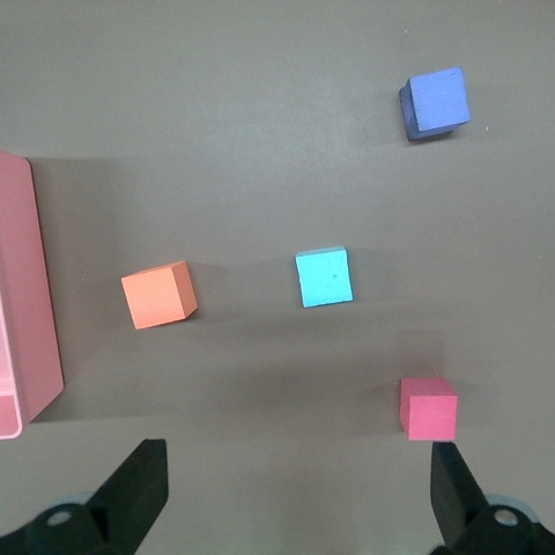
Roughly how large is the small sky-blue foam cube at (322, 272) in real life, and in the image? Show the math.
Actual size ≈ 6.1 cm
Opposite edges: (320, 250), (327, 303)
Size in pixels = √((327 − 320)² + (303 − 250)²) = 53 px
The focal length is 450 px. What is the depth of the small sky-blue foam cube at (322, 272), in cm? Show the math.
Depth = focal length × actual size ÷ size in pixels = 450 × 6.1 ÷ 53 = 51.8 cm
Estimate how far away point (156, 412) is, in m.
0.60
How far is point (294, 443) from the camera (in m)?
0.61
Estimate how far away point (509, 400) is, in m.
0.61
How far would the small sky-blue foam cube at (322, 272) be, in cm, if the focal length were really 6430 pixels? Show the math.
Depth = focal length × actual size ÷ size in pixels = 6430 × 6.1 ÷ 53 = 740.1 cm
